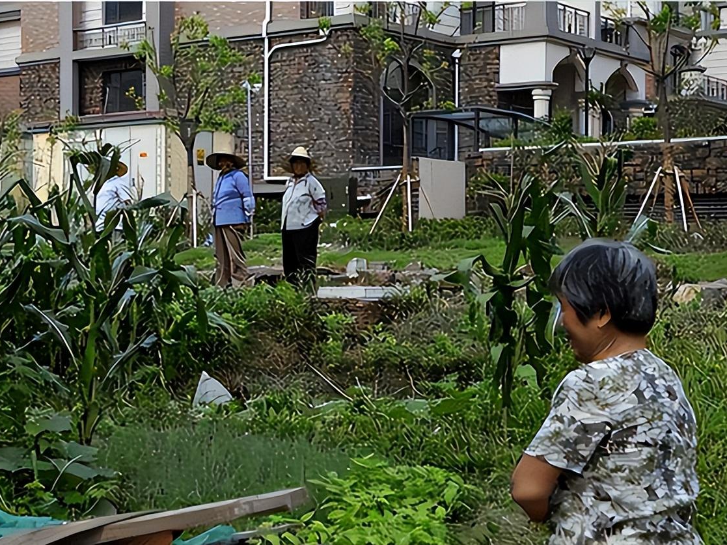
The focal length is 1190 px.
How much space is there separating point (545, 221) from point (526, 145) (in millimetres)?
14256

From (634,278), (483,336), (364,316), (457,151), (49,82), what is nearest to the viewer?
(634,278)

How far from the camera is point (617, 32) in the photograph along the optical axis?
1154 inches

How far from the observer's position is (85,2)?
3196 cm

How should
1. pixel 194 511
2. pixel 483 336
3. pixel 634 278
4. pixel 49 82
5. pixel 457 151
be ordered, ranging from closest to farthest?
pixel 634 278 → pixel 194 511 → pixel 483 336 → pixel 457 151 → pixel 49 82

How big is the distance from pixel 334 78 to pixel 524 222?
20.1m

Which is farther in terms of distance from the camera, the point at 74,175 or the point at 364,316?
the point at 364,316

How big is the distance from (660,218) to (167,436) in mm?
12428

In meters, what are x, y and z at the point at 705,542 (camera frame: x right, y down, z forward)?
(1.33, 1.05, 4.62)

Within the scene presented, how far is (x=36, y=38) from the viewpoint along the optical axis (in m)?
33.5

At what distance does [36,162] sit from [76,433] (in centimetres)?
2320

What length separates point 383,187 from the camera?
71.2 ft

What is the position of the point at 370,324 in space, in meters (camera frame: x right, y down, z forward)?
(0.05, 0.42, 9.54)

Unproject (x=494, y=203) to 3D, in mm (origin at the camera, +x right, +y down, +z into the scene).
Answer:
(681, -357, 6178)

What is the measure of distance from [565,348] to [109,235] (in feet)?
8.99

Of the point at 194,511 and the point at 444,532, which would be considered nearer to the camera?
the point at 194,511

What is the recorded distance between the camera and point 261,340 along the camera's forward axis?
8.92m

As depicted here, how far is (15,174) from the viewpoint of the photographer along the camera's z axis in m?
7.12

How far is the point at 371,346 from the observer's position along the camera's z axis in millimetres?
8470

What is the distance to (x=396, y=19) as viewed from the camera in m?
25.2

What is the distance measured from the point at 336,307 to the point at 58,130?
17.5 metres

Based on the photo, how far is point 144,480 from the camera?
5221 mm
